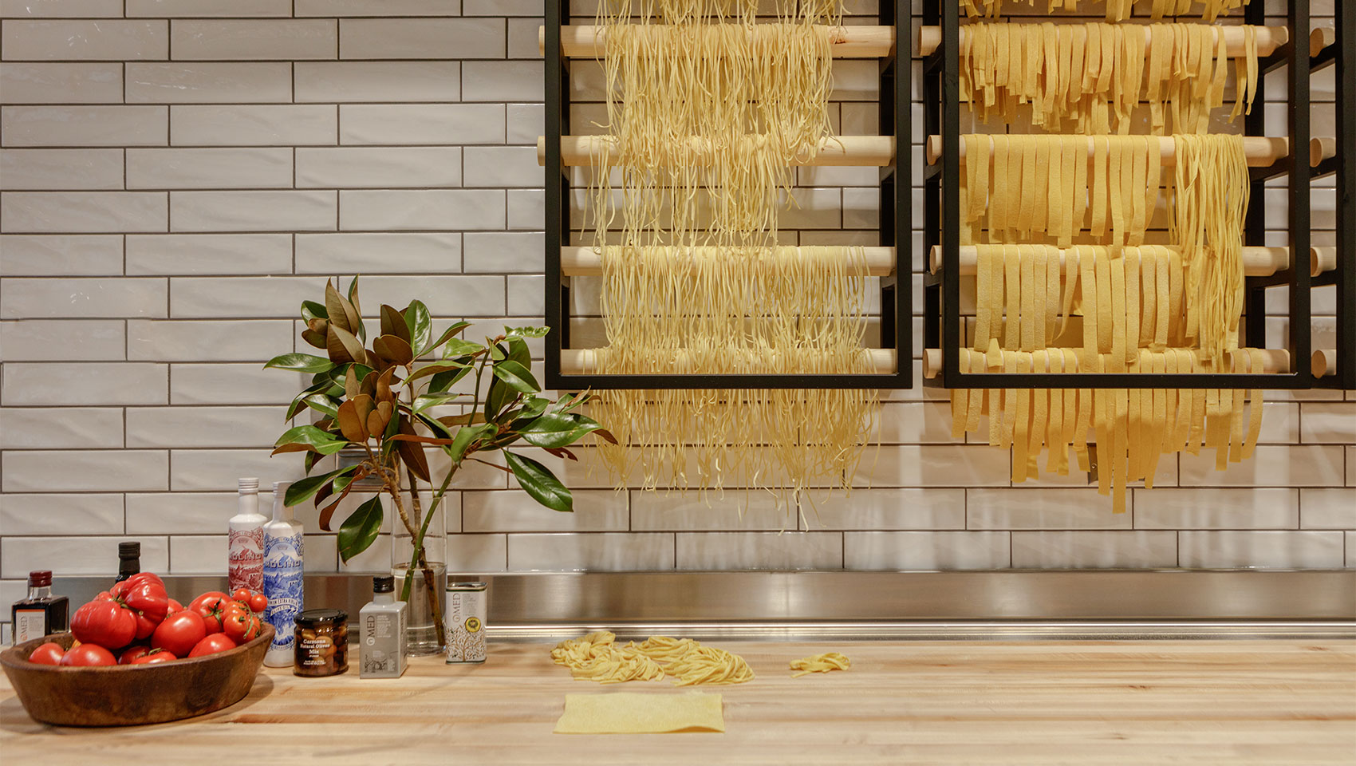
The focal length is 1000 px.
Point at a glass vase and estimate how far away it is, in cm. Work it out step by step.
Position in the image: (423, 575)
Edge pixels: (416, 499), (426, 653)
Apparent size = √((426 − 416)² + (653 − 499)²) = 154 px
Physical size ≈ 23.5 cm
Depth = focal length × physical size ÷ apparent size = 1000 × 23.5 ÷ 154 = 152.6 cm
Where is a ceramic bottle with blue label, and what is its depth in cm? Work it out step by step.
Position in the image: (282, 576)
Edge pixels: (282, 482), (282, 666)
Apparent size = 666 − 482 = 184 px
Physical size ≈ 27.4 cm
Depth = focal length × physical size ÷ apparent size = 1000 × 27.4 ÷ 184 = 148.9 cm
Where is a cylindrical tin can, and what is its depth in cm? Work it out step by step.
Position in the image: (467, 622)
Edge pixels: (465, 661), (467, 583)
Apparent size = √((467 − 465)² + (661 − 583)²) = 78 px
Physical size ≈ 11.4 cm
Depth = focal length × physical size ÷ apparent size = 1000 × 11.4 ÷ 78 = 146.2 cm
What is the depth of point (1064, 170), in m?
1.574
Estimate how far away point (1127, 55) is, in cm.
157.4
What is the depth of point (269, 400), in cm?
167.5
